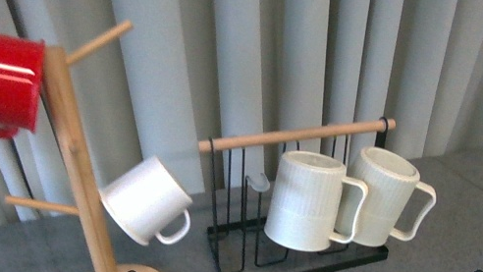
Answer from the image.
Q: Does the width of the cup at (146,198) exceed 10 centimeters? (yes/no)
A: No.
Q: What distance is the small white mug at (391,176) from the camera at?
A: 42.7 centimeters.
